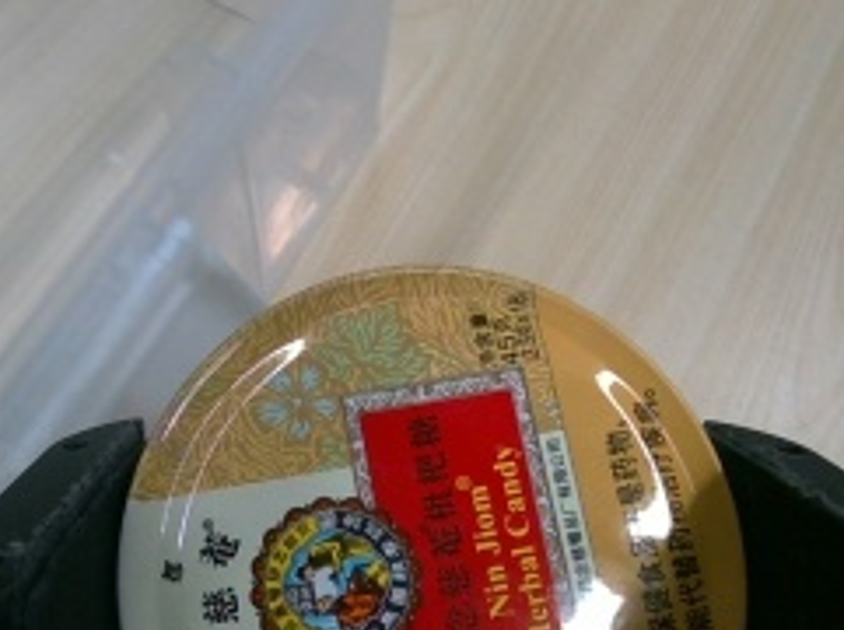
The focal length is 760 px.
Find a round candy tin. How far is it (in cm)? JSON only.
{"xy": [432, 572], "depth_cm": 7.8}
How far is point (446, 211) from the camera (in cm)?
24.7
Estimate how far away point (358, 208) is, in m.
0.246
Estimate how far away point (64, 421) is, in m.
0.221
